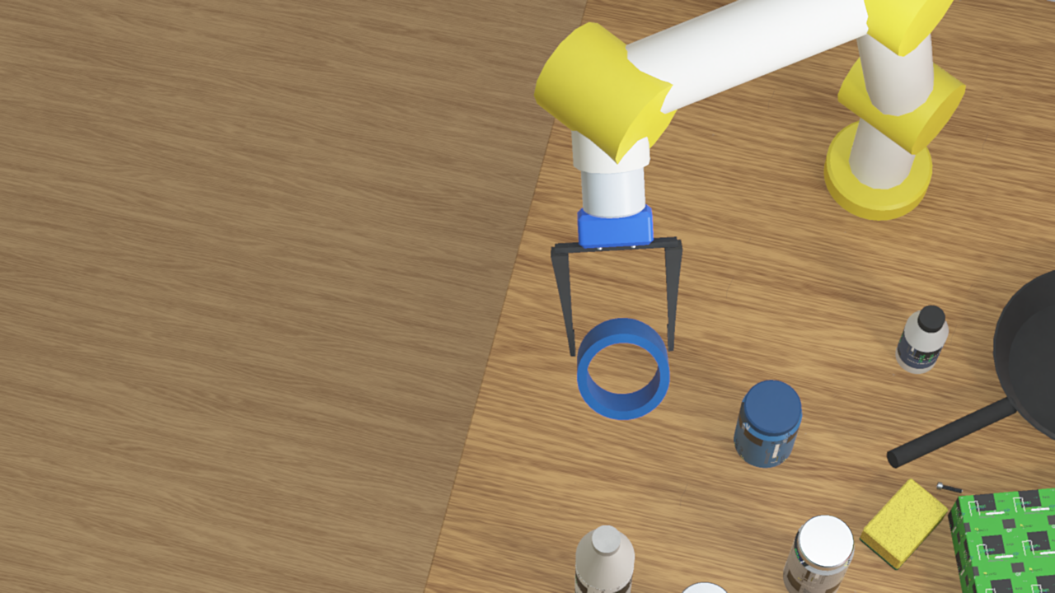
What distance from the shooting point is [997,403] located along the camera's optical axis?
2.204m

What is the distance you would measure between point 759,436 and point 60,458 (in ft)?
4.050

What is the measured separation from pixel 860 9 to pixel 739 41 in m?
0.119

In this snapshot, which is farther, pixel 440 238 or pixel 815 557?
pixel 440 238

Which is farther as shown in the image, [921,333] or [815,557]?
[921,333]

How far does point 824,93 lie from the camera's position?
8.004 ft

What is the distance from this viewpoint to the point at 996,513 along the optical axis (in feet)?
6.970

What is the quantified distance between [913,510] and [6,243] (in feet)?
5.221

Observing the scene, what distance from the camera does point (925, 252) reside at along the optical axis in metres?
2.340

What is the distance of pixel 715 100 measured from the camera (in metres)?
2.437

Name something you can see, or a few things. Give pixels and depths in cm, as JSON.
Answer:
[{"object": "sponge", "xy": [903, 524], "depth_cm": 215.2}, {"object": "jar", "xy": [819, 556], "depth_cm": 203.3}]

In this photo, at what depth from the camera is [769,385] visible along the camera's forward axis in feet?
7.038

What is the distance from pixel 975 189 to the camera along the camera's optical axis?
2.377 metres

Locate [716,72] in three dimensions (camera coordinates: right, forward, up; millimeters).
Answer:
(183, 1844, 217)

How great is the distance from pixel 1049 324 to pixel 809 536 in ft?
1.534

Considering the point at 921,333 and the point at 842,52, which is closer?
the point at 921,333

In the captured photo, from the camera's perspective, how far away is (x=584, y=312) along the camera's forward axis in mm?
2312

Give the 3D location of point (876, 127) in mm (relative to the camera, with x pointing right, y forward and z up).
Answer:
(404, 2207, 196)
